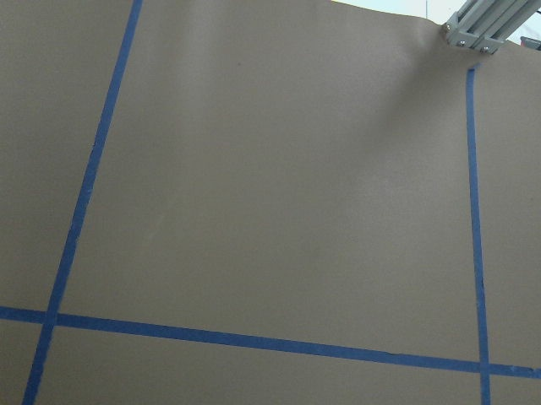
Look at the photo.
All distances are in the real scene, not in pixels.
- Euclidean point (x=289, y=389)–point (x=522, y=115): 16.3 in
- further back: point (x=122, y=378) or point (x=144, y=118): Point (x=144, y=118)
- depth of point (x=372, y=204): 15.9 in
